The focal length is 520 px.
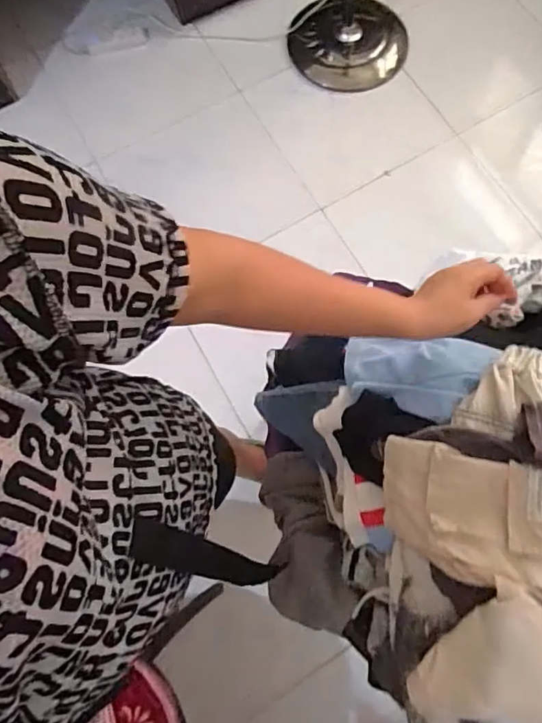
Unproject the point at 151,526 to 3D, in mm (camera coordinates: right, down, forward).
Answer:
(-93, 131, 460)

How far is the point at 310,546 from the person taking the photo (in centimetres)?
75.4

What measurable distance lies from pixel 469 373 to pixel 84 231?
46.3cm

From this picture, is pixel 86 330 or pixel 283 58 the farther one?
pixel 283 58

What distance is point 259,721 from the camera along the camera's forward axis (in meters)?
1.24

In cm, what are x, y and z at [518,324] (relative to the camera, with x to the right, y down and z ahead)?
(35.3, -5.4, 70.1)

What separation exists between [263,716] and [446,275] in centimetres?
112.9

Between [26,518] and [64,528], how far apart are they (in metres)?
0.03

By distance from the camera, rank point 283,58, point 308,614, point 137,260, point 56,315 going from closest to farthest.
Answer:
point 56,315 → point 137,260 → point 308,614 → point 283,58

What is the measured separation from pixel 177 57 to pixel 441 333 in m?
1.53

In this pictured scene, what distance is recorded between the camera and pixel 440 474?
0.55 m

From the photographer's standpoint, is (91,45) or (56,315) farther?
(91,45)

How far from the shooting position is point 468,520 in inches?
20.89

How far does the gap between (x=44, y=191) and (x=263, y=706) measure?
1300 millimetres

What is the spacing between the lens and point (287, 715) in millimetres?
1233

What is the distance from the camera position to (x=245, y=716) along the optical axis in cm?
124.0

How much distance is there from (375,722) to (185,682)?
1.370 feet

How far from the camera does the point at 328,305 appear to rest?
0.50 m

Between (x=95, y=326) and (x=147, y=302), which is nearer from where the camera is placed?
(x=95, y=326)

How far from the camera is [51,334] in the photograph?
248 mm

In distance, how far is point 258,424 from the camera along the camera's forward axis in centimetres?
135.0

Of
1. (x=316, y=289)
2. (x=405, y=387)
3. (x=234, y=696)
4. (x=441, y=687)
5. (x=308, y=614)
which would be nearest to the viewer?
(x=316, y=289)

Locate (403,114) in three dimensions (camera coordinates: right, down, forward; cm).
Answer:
(40.8, -76.2, 149.8)
